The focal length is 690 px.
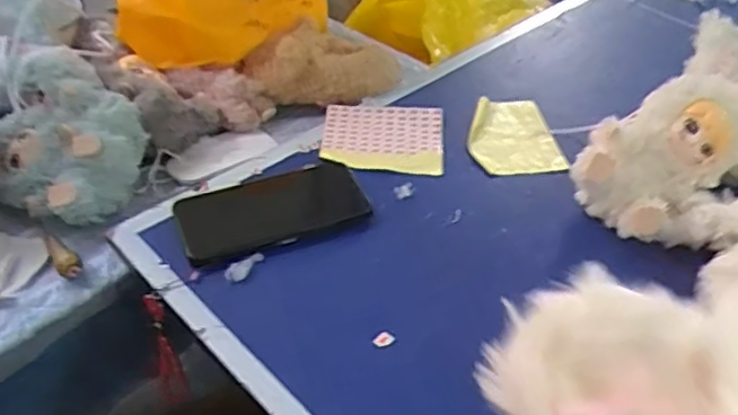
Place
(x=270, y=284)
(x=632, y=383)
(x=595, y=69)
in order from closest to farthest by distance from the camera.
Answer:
(x=632, y=383), (x=270, y=284), (x=595, y=69)

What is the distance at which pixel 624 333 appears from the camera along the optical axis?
7.62 inches

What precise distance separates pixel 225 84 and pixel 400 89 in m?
0.188

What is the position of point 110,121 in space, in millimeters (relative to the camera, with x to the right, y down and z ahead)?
(-233, -78, 617)

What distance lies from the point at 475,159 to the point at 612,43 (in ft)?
1.058

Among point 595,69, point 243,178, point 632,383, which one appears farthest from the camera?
point 595,69

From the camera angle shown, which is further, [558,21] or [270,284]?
[558,21]

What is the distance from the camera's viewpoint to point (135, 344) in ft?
2.146

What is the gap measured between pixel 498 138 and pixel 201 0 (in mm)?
383

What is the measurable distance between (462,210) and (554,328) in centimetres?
42.7

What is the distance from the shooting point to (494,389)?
0.216 metres

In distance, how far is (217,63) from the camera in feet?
2.417

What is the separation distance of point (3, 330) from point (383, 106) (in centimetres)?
41.6

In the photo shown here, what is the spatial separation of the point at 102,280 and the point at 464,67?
0.471 metres

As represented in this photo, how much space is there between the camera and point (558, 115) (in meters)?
0.729

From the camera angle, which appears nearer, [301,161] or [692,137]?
[692,137]

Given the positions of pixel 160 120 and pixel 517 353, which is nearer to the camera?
pixel 517 353

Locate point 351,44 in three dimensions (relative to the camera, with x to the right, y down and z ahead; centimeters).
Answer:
(-2.1, -19.1, 80.4)

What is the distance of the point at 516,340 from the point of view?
210 mm

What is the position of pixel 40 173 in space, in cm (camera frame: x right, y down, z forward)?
(-29.1, -3.0, 60.7)

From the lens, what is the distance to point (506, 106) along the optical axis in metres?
0.733

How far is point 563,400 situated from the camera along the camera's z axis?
0.201 m

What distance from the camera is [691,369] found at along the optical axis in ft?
0.618
